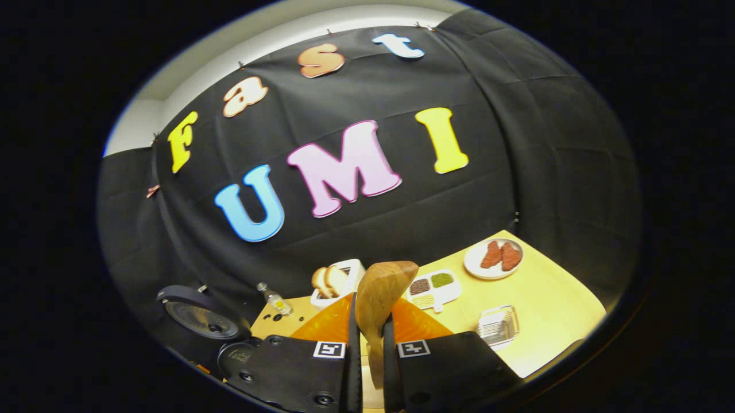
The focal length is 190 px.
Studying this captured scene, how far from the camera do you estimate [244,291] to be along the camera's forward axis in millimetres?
748

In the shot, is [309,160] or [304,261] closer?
[309,160]

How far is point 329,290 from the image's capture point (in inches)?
17.39

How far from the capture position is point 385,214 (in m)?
0.72

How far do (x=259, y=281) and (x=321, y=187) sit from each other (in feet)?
2.06

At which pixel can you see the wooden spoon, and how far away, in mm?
[382,299], 83 mm

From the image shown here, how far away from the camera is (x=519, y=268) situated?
39.4 cm

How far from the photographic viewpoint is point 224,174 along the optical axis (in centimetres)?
60.7

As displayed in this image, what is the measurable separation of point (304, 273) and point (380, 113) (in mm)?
842

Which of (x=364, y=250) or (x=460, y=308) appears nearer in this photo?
(x=460, y=308)

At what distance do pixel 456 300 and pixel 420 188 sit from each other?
49.1 cm

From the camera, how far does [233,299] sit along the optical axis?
75.8 cm

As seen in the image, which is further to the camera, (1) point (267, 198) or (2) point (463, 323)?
(1) point (267, 198)

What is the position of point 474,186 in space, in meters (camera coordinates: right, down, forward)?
(0.484, -0.129, 0.733)

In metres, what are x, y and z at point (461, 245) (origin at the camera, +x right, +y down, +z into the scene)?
(0.448, 0.186, 0.795)

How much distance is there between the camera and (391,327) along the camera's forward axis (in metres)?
0.08

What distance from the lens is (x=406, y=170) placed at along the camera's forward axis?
68.7 cm

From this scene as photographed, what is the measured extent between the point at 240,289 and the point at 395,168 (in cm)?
106.8
